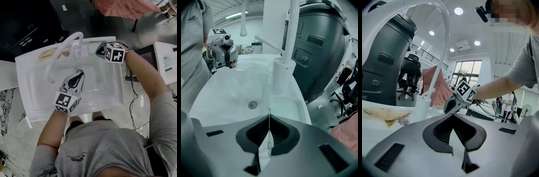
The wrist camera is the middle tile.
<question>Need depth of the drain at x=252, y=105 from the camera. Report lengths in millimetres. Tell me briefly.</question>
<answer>Estimated at 186 mm.</answer>
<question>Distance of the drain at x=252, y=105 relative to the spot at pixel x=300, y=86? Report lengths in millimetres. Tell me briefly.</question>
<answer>Around 456 mm, point to point.</answer>
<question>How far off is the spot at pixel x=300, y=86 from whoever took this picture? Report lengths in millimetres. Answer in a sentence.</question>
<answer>The spot at pixel x=300, y=86 sits about 451 mm away.</answer>
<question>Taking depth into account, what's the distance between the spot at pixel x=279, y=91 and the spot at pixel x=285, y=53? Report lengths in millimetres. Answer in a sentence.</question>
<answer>They're about 106 mm apart.</answer>
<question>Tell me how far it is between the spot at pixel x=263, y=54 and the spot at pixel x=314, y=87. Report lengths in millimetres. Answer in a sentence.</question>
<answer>I get 563 mm.</answer>
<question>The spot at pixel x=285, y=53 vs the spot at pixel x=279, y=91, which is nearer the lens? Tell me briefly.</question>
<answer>The spot at pixel x=285, y=53, it seems.</answer>
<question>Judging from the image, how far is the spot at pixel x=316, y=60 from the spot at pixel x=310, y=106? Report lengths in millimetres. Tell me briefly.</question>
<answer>Best guess: 678 mm.</answer>
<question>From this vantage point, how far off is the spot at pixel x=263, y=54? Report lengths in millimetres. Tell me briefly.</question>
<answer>Roughly 459 mm.</answer>
